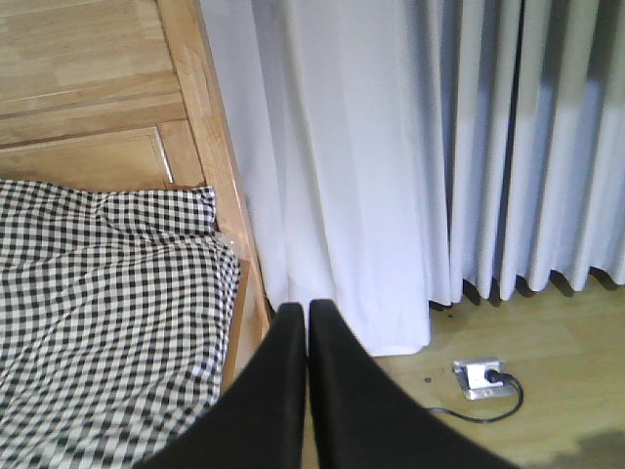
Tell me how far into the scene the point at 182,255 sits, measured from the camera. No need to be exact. 88 cm
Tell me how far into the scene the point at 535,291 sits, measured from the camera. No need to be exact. 146 cm
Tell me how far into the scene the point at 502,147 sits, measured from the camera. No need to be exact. 118 cm
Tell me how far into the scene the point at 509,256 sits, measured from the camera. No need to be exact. 133 cm
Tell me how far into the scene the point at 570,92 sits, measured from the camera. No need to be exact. 113 cm
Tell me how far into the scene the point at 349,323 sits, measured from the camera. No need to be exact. 119 cm
